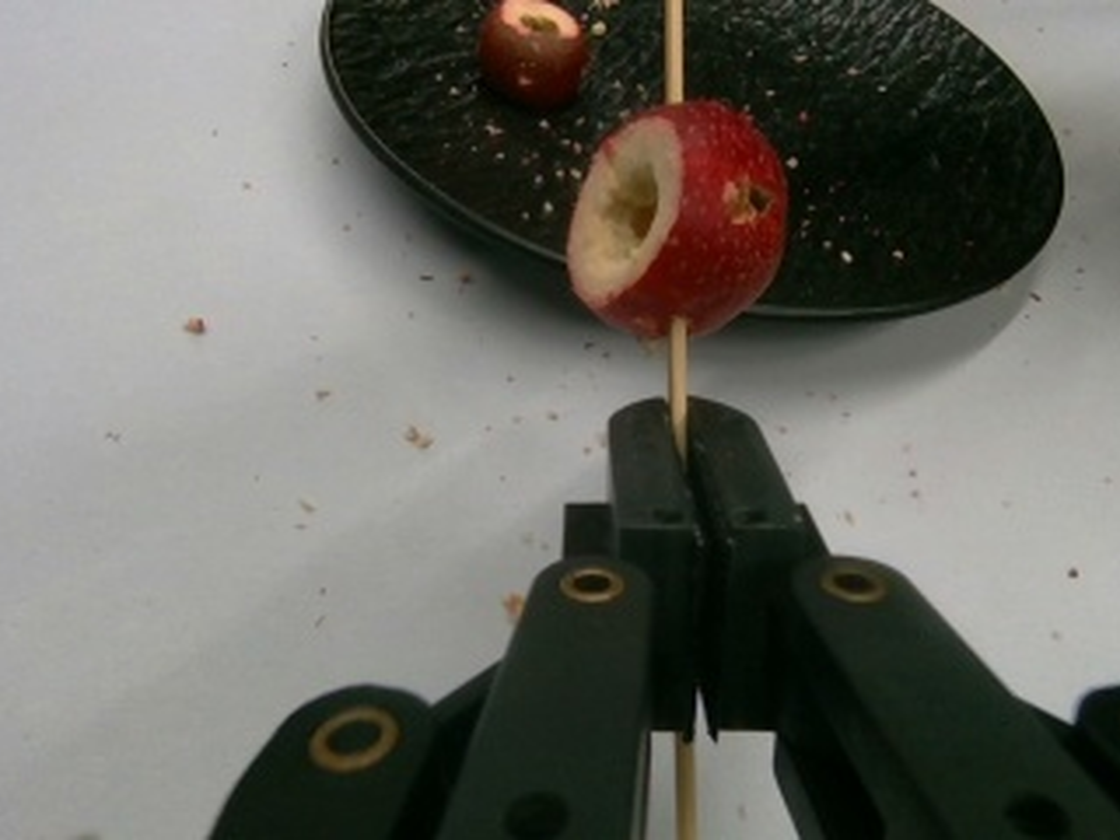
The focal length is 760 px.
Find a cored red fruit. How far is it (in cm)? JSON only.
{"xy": [673, 253], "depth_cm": 8.2}
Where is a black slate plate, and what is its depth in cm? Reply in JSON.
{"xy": [897, 113], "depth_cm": 23.6}
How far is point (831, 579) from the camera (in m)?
0.070
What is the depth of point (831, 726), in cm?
6.5
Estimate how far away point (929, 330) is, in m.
0.194
